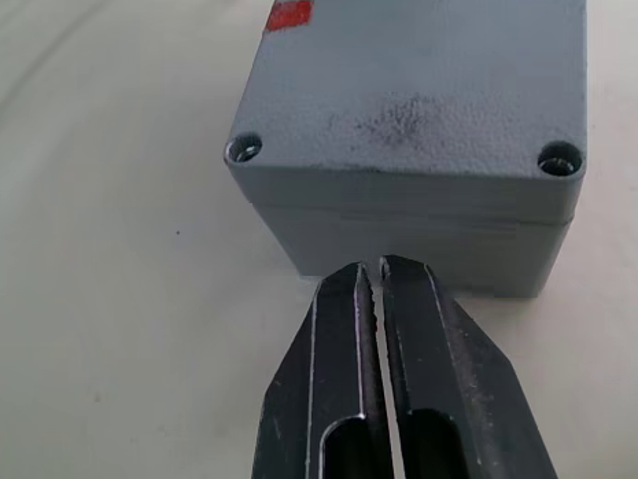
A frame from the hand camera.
### How much is the distance from the lid at pixel (430, 63) to the point at (247, 335) (cm)? Reply in plain English.
8.3 cm or so.

### In terms of distance from the camera, does the point at (336, 239) exceed the point at (107, 442)?
No.

### What's the depth to the point at (247, 335) (cm)? Reply in plain English.
14.3 cm from the camera.

### Along the viewing direction, how far away is the lid at pixel (430, 63) (cm)? Reply in plain English.
Estimated at 9.7 cm.

### what is distance between the point at (586, 301) and the point at (180, 24)
(in cm) Reply in plain English.
Best guess: 17.4 cm.

